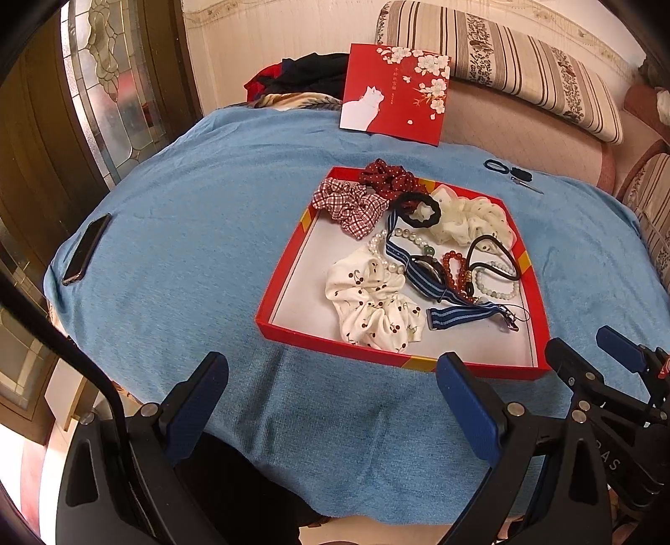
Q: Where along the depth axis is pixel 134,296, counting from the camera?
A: 24.7 cm
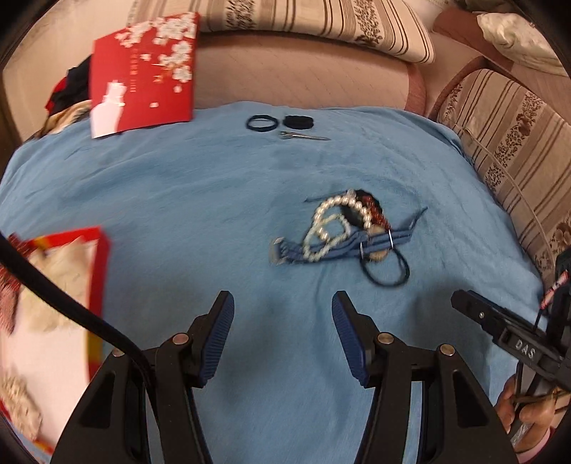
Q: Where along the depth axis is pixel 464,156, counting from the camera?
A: 43.1 cm
